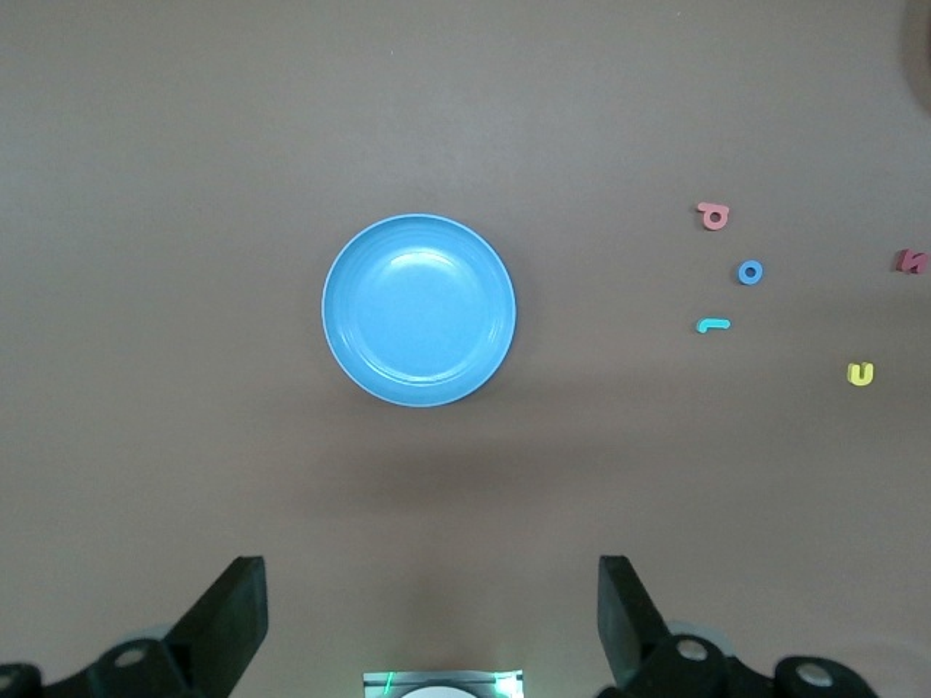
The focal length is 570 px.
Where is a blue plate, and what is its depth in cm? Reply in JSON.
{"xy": [418, 291], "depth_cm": 58.9}
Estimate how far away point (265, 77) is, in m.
0.557
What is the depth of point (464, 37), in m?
0.549
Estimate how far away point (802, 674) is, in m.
0.095
